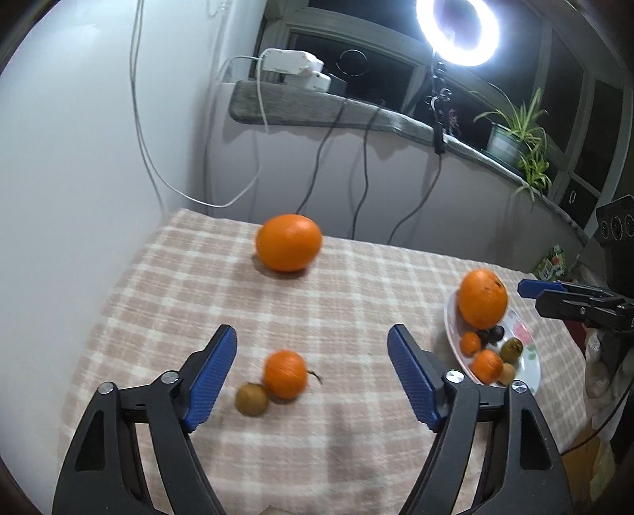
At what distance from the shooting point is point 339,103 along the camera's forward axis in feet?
1.228

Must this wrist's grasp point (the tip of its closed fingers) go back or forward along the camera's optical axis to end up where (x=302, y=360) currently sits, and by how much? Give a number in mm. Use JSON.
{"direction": "forward", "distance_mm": 43}

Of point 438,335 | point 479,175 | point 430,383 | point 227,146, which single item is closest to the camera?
point 430,383

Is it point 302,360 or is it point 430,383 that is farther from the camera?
point 302,360

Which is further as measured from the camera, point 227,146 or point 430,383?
point 227,146

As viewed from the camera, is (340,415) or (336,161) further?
(336,161)

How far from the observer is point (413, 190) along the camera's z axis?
500 millimetres

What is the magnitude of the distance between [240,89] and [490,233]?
739 millimetres

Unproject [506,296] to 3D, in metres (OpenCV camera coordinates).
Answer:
(0.229, 0.038, 0.220)

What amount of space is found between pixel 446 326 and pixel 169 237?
34.0cm

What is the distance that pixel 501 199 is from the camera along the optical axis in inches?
19.98

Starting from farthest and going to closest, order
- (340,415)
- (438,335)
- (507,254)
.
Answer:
(507,254), (438,335), (340,415)

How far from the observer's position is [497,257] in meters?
0.647

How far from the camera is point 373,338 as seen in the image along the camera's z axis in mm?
234

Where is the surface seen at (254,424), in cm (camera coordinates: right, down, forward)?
(-4.3, 11.8, 14.8)

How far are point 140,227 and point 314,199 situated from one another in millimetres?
355

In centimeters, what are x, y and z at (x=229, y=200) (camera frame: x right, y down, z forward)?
(-18.1, -13.7, 49.9)

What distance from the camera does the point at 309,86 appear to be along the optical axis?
1.196 feet

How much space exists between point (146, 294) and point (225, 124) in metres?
0.349

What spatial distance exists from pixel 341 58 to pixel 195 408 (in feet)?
5.138

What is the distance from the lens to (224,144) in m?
0.416

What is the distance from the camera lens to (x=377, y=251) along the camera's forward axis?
13.87 inches

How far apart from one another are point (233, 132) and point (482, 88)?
1.374m

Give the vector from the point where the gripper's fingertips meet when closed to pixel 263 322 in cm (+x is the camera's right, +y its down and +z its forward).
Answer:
(-4.6, 2.1, 9.1)

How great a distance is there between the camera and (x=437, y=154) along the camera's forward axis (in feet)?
1.449

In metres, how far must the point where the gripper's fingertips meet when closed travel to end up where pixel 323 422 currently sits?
0.093

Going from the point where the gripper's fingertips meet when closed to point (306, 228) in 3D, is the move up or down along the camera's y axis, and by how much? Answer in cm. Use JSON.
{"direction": "up", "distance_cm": 7.2}
